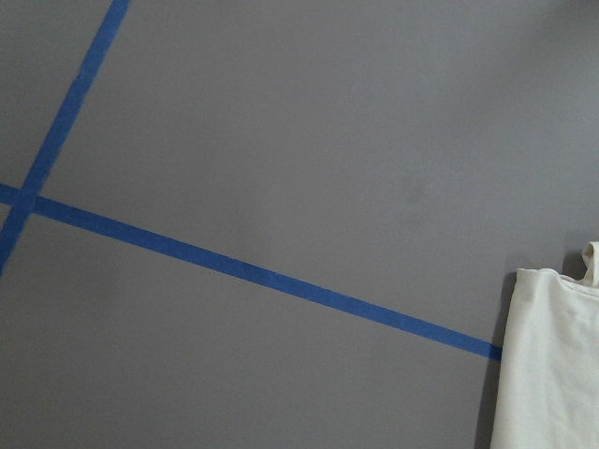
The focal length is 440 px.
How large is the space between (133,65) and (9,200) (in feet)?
0.34

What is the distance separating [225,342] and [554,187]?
270 millimetres

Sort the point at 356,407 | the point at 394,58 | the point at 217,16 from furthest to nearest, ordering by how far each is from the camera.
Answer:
the point at 394,58 → the point at 217,16 → the point at 356,407

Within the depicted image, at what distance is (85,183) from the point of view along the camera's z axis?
0.24 meters

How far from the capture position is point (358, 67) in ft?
1.00

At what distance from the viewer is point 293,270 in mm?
265

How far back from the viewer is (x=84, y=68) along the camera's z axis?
255 millimetres

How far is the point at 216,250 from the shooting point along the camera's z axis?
0.26m

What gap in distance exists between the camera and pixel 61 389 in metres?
0.22

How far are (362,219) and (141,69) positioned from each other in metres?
0.17

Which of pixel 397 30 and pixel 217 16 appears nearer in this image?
pixel 217 16

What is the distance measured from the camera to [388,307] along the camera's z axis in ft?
0.91

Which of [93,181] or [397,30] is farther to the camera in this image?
[397,30]

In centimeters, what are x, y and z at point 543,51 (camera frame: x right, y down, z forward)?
(20.0, -14.4, 35.6)

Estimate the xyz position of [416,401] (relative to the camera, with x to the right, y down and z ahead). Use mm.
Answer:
(72, 109, 270)

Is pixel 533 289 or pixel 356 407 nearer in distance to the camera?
pixel 356 407

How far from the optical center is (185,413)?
0.23m

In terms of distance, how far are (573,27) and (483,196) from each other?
19.0 cm

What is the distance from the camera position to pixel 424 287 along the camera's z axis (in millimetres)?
287

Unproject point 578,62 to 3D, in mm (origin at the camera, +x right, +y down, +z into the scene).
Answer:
(235, -139, 365)

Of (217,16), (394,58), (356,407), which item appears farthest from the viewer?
(394,58)

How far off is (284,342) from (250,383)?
0.03m

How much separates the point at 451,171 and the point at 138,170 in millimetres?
210
